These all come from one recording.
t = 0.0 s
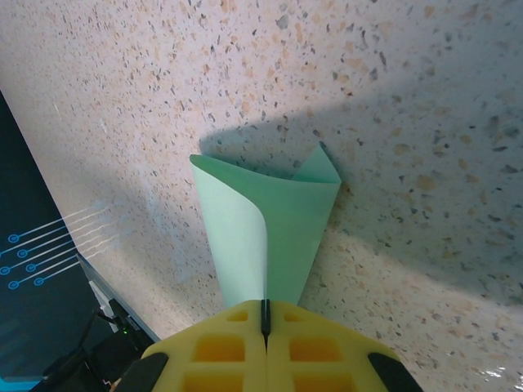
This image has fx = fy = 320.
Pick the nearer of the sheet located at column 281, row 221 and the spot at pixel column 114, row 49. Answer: the sheet located at column 281, row 221
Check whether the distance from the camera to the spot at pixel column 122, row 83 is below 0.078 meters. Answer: no
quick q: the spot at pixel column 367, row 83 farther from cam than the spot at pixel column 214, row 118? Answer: no
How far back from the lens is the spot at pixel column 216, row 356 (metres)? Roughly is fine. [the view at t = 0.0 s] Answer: approximately 0.07 meters
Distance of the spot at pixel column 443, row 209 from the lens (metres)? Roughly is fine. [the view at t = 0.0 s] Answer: approximately 0.08 meters
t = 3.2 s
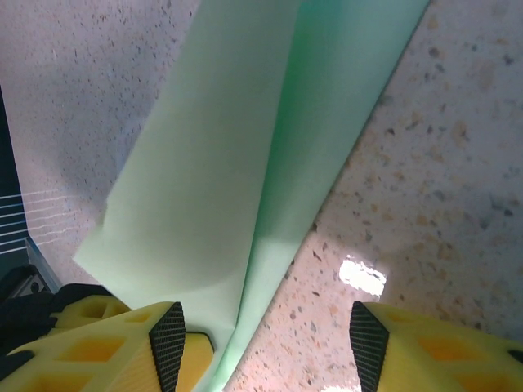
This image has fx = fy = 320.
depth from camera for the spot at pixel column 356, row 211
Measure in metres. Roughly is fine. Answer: approximately 0.10 meters
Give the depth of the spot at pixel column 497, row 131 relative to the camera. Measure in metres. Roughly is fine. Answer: approximately 0.07 meters
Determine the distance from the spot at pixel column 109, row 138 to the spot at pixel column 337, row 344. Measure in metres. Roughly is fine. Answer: approximately 0.20 meters
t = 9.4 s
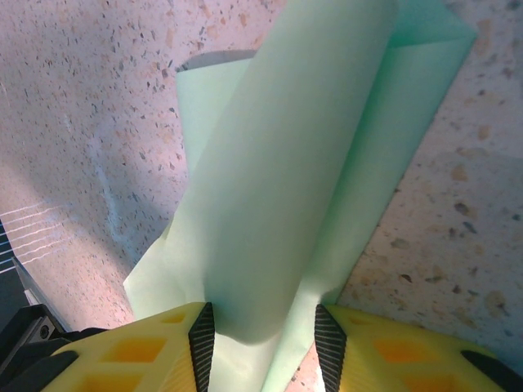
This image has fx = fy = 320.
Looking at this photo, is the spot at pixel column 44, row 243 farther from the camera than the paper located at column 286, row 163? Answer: yes
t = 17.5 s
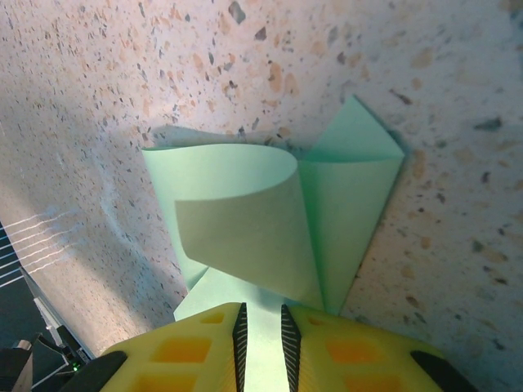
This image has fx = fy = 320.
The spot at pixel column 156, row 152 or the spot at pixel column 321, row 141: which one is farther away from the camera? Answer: the spot at pixel column 156, row 152
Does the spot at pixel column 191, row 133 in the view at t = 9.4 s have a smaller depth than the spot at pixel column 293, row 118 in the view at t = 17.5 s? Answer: no
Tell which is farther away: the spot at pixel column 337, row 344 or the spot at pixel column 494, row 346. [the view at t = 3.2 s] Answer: the spot at pixel column 337, row 344
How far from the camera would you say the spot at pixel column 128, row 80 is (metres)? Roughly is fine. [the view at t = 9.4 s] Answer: approximately 0.12 meters
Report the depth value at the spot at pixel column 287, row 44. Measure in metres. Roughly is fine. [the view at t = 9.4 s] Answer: approximately 0.06 meters
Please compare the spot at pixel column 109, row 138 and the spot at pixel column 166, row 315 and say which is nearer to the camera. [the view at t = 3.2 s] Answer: the spot at pixel column 166, row 315
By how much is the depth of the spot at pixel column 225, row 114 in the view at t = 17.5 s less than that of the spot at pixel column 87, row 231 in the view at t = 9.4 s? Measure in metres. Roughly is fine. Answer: 0.14 meters
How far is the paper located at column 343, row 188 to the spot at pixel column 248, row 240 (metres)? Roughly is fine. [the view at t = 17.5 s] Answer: approximately 0.04 meters
